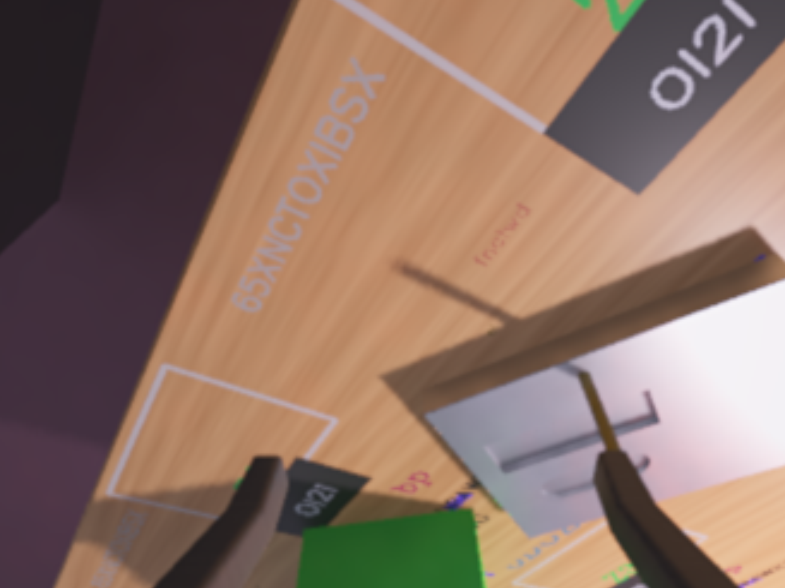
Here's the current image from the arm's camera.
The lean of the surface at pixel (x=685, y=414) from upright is 90°.
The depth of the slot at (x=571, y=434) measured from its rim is 0.005 meters.
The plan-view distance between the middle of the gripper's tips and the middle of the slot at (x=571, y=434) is 0.126 meters.
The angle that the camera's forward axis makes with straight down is 39°.
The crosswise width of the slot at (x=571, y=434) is 0.030 meters.
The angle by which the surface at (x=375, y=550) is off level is 90°.
